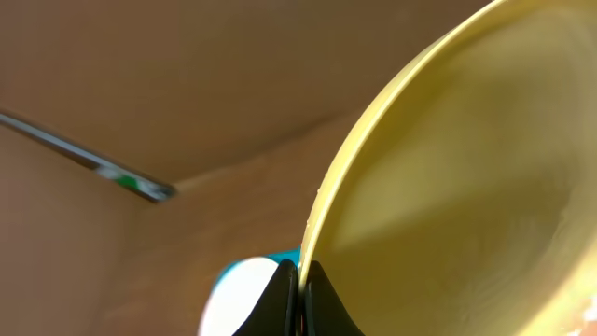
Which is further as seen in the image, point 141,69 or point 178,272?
point 178,272

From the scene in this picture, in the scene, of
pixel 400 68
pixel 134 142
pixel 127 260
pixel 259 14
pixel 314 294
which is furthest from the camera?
pixel 127 260

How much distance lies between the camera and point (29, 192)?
0.710m

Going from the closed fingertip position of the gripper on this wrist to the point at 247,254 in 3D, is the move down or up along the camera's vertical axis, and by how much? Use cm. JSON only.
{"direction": "down", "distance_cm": 11.8}

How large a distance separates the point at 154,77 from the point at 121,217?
0.523m

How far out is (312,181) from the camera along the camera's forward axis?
21.09 inches

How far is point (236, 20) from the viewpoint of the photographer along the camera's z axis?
0.439 metres

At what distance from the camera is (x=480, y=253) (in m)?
0.111

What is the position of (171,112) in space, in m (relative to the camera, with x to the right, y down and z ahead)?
(-0.260, -0.114, 0.612)

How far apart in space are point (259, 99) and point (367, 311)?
496 millimetres

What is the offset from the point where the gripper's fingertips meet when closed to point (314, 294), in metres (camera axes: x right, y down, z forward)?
(0.005, -0.004, -0.025)

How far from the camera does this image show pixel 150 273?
2.347ft

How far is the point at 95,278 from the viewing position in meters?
0.787

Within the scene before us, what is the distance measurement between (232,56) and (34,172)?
61.2 centimetres

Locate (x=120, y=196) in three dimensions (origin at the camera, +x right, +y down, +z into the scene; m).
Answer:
(-0.527, 0.081, 0.886)

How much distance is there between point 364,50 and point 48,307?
34.67 inches

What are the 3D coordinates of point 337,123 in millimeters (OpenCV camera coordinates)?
(72, -86, 580)

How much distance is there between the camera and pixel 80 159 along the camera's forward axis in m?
0.781

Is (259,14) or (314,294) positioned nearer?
(314,294)

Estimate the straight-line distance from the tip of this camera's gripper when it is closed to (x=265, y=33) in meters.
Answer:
0.434

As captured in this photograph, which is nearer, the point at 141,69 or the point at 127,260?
the point at 141,69

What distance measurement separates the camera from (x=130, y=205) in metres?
0.903

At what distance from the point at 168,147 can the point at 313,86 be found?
388 millimetres

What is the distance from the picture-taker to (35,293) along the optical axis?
2.244ft

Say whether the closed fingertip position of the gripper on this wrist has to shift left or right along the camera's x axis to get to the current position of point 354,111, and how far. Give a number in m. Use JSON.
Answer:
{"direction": "right", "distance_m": 0.103}

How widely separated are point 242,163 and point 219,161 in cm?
6.4

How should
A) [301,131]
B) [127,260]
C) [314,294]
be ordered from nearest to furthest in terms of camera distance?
[314,294]
[301,131]
[127,260]
